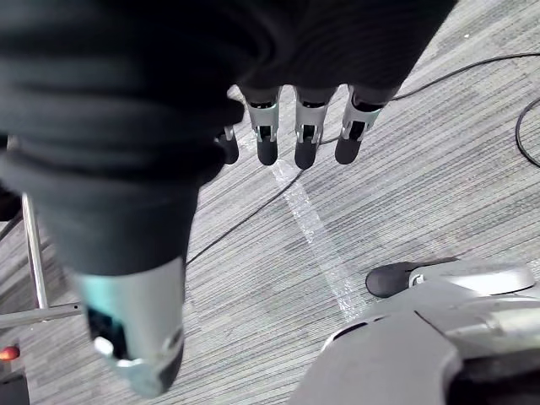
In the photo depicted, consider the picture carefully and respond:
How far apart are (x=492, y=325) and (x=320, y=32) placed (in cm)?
14.1

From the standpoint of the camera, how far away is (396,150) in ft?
1.816

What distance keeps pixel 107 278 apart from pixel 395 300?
0.759ft

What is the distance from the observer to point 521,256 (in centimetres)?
46.0

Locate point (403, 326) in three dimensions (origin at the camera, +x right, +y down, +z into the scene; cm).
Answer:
(7.4, 6.1, 13.5)

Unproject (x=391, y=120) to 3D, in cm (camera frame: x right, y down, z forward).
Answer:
(28.4, -20.4, 56.5)

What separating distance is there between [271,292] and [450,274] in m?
0.395

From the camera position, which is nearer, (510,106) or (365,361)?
(365,361)

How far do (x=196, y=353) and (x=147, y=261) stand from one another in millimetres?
740

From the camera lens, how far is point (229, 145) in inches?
5.62

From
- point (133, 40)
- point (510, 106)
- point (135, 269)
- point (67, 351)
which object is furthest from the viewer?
point (67, 351)

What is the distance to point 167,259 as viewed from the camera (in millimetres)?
64

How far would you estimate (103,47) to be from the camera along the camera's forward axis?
39 mm

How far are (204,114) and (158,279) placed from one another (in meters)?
0.042

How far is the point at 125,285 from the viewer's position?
6.1 cm

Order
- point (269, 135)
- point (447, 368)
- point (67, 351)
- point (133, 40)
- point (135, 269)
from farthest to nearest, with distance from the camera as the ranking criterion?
point (67, 351) > point (269, 135) > point (447, 368) > point (135, 269) > point (133, 40)

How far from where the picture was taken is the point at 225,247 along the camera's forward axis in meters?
0.685

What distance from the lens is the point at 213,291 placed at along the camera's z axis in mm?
685

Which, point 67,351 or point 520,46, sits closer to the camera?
point 520,46

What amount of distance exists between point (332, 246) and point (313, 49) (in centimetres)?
55.0

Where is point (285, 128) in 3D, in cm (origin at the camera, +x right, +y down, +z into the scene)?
(5.7, -21.6, 65.9)

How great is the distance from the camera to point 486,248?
18.86 inches

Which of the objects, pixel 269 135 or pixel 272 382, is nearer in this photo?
pixel 269 135
